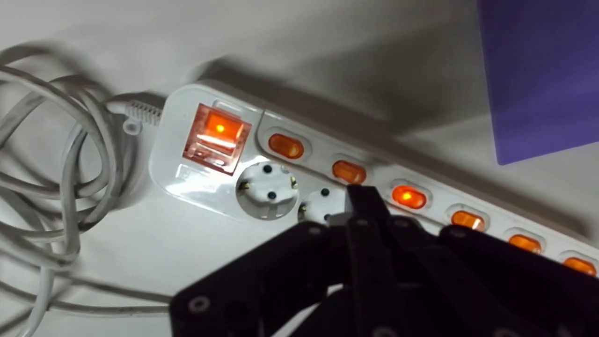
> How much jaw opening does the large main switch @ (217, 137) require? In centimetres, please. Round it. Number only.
3
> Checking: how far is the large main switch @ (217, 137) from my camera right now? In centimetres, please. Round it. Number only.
20
